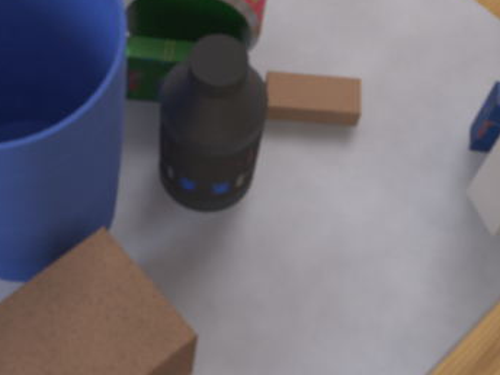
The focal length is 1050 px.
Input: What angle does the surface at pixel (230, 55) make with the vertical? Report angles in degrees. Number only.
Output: 90
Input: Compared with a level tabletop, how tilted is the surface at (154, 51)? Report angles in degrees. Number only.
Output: 2
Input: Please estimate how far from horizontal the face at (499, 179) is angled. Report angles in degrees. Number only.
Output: 90
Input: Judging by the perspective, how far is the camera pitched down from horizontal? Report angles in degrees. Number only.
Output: 63
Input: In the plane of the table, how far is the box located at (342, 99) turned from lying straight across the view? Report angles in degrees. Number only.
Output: 3
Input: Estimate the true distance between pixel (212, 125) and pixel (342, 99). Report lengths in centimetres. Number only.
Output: 12.8
